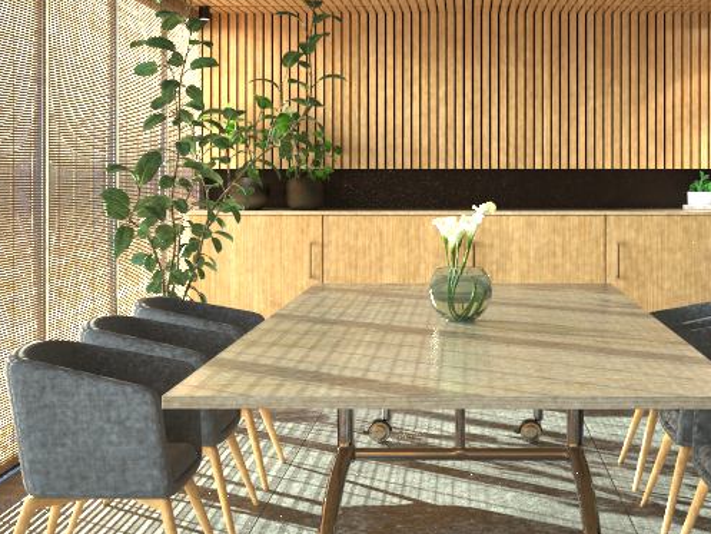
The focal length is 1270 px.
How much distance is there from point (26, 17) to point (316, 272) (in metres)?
4.53

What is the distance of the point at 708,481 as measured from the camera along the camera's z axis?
4.80 m

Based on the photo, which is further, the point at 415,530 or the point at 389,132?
the point at 389,132

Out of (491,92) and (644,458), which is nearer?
(644,458)

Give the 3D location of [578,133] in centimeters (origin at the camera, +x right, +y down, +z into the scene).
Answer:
(204, -121, 1144)

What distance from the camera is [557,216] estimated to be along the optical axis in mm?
10914

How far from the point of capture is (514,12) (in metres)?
11.3

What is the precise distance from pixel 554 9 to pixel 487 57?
30.5 inches

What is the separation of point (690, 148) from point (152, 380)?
7512 mm

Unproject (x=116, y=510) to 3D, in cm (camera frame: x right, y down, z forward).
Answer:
(-113, 115, 626)

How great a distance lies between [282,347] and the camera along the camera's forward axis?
198 inches

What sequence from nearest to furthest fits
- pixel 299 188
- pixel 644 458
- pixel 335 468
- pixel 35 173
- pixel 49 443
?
pixel 335 468, pixel 49 443, pixel 644 458, pixel 35 173, pixel 299 188

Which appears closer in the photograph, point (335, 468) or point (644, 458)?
point (335, 468)

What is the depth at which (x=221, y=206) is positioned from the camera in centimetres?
965

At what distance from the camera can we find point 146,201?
28.2 feet

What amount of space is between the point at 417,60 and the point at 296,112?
4.07 ft

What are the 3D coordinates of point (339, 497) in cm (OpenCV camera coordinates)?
(-5, 78, 441)

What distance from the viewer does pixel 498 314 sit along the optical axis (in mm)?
6098

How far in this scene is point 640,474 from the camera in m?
6.43

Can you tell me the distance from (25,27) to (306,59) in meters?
4.96

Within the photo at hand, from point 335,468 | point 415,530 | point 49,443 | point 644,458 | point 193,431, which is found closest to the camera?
point 335,468

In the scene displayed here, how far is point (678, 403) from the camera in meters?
3.84

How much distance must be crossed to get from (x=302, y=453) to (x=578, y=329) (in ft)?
8.07
